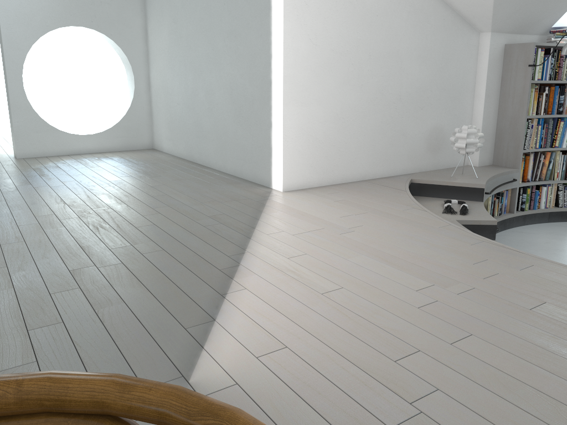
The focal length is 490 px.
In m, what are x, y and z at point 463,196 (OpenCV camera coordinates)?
(1.76, -0.01, 4.79)

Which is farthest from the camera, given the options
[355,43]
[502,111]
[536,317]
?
[502,111]

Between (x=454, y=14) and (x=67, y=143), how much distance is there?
4.93 meters

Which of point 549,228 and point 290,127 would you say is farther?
point 549,228

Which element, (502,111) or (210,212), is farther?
(502,111)

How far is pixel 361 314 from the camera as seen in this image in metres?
2.08

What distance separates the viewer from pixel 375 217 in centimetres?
354

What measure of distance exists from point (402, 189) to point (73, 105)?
794 cm

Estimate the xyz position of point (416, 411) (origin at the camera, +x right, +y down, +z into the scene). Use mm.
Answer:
(398, 639, 1466)

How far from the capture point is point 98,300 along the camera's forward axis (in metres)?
2.19

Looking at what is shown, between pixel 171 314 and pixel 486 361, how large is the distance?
124 cm

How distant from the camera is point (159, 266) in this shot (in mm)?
2599

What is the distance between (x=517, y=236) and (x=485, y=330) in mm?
3870

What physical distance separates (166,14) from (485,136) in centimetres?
408

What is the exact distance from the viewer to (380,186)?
459 cm

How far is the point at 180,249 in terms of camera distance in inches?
113

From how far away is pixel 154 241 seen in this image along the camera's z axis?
3.00 m

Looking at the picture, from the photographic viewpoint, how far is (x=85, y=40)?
12.6m

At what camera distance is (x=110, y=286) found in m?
2.35

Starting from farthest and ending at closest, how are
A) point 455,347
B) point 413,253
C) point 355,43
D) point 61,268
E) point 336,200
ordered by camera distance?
point 355,43 > point 336,200 > point 413,253 > point 61,268 > point 455,347

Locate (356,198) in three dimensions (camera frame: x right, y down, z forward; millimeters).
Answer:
(610, 5, 4115)

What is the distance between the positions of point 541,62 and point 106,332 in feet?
17.4
